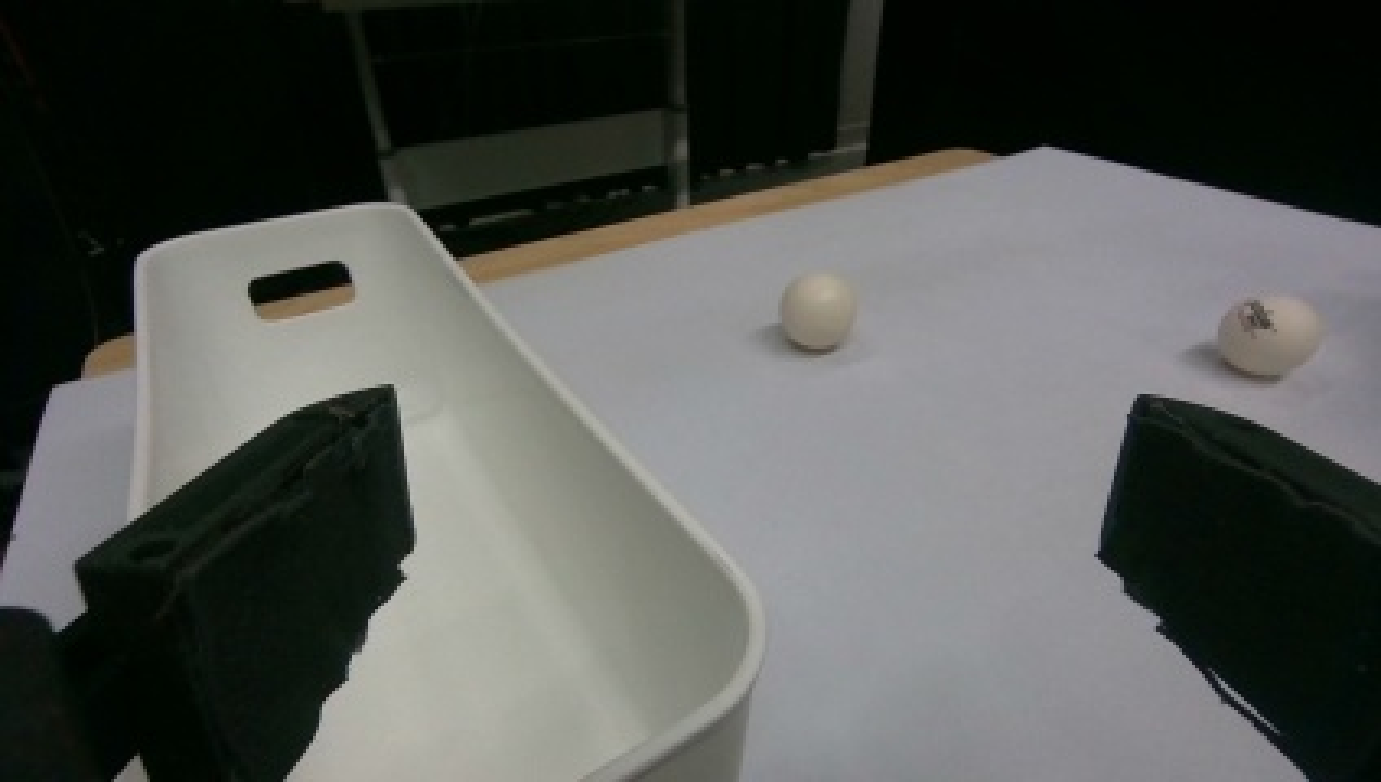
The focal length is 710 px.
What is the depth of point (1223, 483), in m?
0.06
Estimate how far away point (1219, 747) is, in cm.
19.6
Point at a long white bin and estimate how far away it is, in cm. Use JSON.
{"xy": [558, 663], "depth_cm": 21.9}
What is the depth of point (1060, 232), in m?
0.51
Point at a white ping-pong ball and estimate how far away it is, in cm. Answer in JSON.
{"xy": [1271, 324], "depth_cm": 33.0}
